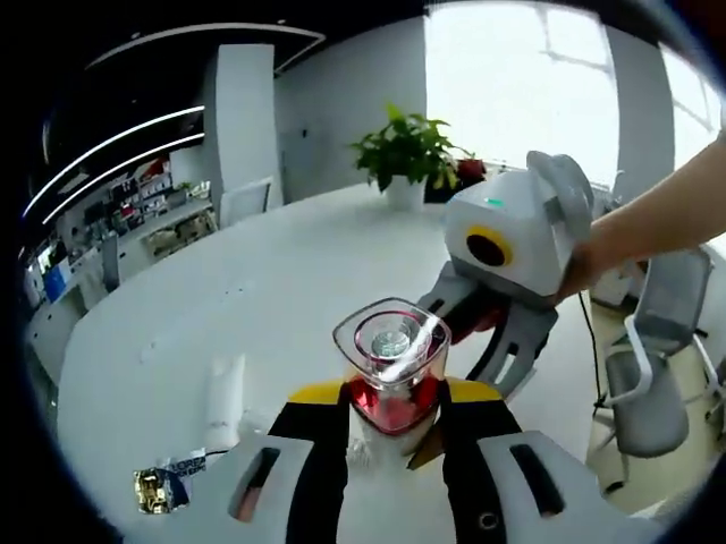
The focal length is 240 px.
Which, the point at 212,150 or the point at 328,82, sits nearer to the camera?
the point at 212,150

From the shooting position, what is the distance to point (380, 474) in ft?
0.517

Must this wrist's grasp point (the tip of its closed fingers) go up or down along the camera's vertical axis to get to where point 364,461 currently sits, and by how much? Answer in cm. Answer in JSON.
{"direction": "down", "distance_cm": 11.4}

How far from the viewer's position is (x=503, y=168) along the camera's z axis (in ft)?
3.980

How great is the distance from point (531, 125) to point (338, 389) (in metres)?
2.160

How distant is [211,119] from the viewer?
1.539m

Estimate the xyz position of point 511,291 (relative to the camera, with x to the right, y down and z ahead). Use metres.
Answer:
(0.075, 0.008, 0.132)

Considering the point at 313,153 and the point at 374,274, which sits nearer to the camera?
the point at 374,274

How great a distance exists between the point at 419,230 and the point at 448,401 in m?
0.590

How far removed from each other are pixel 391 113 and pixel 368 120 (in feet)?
5.590

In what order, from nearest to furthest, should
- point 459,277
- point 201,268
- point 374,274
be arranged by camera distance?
point 459,277 → point 374,274 → point 201,268

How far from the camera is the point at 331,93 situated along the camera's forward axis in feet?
6.770

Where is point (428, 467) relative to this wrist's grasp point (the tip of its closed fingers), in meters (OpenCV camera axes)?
(0.039, 0.116, 0.036)

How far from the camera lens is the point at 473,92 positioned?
147.3 centimetres

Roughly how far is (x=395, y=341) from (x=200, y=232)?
4.066 meters

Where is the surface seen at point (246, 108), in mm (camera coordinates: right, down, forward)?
(-1443, -1752, 1690)

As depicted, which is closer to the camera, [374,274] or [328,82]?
[374,274]

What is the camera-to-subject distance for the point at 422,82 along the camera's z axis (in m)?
1.618

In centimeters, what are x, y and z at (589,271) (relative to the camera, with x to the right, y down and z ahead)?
(14.8, -0.5, 12.9)

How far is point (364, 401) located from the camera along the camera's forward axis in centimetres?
8.7

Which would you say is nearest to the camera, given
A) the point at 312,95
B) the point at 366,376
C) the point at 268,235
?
the point at 366,376

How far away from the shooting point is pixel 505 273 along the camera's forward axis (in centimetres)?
12.1

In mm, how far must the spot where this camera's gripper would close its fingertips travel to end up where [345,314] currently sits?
235

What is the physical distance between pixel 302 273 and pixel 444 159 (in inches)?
22.68

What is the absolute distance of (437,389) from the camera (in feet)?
0.303

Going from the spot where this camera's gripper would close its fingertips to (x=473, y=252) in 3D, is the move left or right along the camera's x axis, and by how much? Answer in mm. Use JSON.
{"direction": "right", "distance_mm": 50}

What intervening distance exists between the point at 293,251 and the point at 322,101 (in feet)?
8.498
